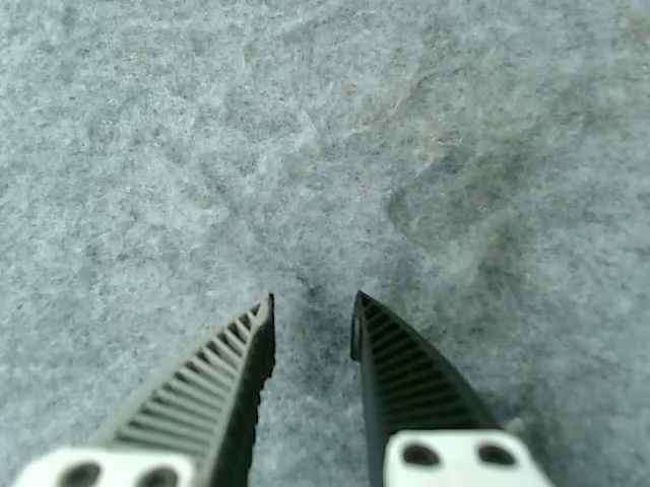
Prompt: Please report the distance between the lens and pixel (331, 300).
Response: 0.147 m.

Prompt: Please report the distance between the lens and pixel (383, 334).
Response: 0.117 m.

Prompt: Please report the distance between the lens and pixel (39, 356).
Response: 0.150 m.

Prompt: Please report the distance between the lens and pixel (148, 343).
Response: 0.148 m.

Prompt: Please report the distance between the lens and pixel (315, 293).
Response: 0.148 m.

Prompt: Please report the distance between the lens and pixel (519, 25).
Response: 0.175 m.

